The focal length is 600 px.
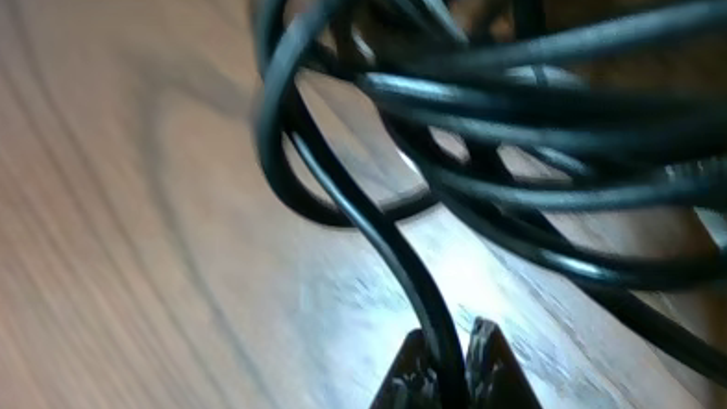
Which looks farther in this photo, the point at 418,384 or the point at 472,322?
the point at 472,322

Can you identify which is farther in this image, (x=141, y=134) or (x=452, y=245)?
(x=141, y=134)

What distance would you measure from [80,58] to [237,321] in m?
0.114

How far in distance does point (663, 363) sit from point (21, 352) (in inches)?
8.97

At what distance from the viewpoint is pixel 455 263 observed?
150mm

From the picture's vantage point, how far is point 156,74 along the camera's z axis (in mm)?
204

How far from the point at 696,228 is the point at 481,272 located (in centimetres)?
5.0

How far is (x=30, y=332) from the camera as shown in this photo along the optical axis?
242 mm

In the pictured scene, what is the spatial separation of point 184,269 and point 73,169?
64mm

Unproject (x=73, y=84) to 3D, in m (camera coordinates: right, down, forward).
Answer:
(-0.104, -0.044, 0.227)

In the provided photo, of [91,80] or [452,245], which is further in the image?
[91,80]

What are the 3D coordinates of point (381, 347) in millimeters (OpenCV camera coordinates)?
(5, 37, 162)

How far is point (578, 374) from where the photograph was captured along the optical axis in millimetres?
135

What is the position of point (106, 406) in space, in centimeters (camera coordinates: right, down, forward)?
(-8.7, 6.8, 22.1)

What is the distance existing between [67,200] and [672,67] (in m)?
0.205

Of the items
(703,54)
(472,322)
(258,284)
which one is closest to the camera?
(703,54)

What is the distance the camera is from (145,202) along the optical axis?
8.21 inches

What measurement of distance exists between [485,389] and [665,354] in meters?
0.074

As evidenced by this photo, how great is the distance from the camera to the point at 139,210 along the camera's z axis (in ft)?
0.688

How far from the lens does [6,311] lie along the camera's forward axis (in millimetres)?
250

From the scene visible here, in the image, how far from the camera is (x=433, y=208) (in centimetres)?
15.1

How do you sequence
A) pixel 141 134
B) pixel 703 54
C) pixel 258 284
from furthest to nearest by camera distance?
pixel 141 134 > pixel 258 284 > pixel 703 54

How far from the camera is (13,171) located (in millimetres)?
246
